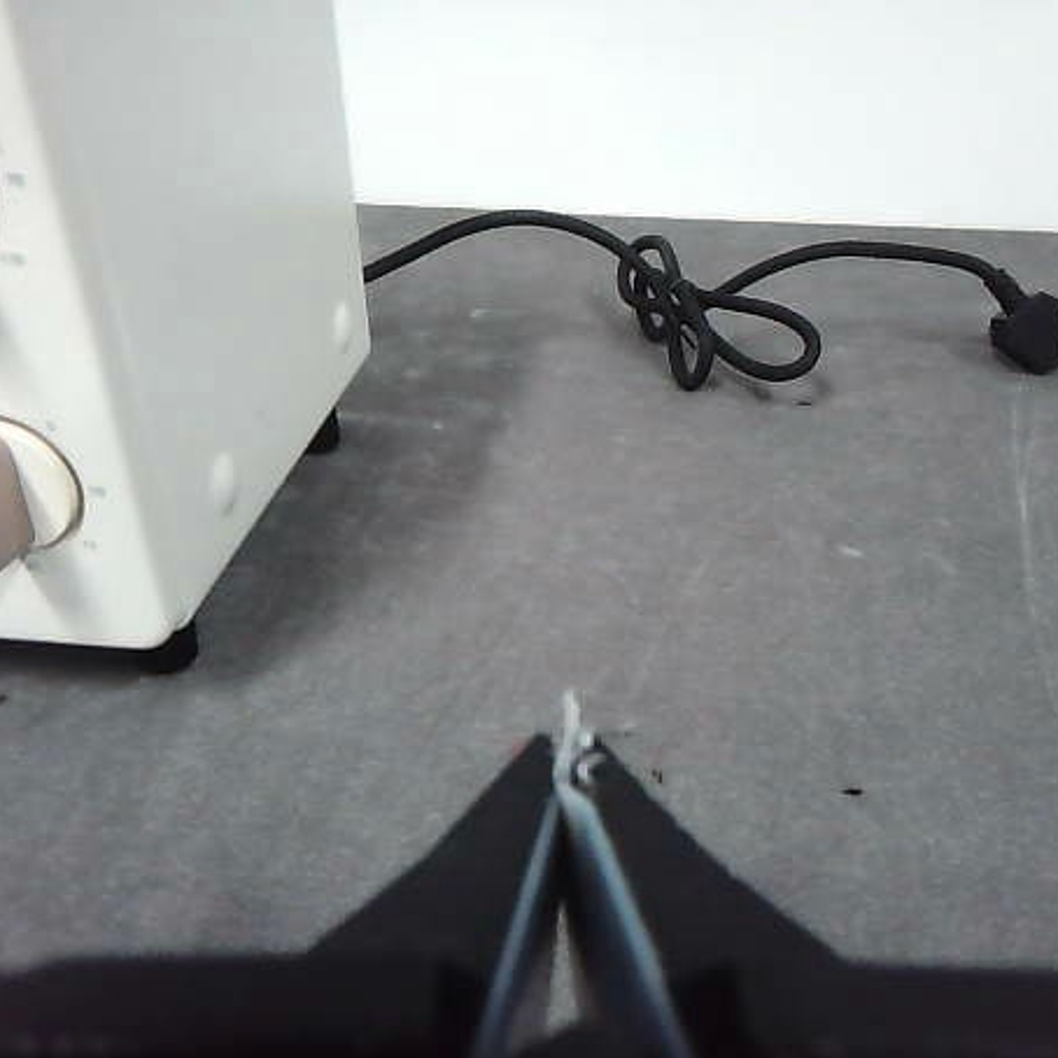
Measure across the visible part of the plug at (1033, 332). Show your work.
Physical span: about 3.5 cm
Edge pixels: (1018, 305), (1054, 368)
Span in the image = sqrt((1054 - 1018)^2 + (368 - 305)^2) = 73 px
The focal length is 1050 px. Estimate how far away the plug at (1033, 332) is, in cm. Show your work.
Depth = focal length * physical span / span in the image = 1050 * 3.5 / 73 = 50.3 cm
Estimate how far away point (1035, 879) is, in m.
0.265
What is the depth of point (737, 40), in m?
0.667
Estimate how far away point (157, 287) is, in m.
0.262
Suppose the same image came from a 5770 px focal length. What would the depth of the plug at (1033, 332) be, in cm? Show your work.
Depth = focal length * physical span / span in the image = 5770 * 3.5 / 73 = 276.6 cm
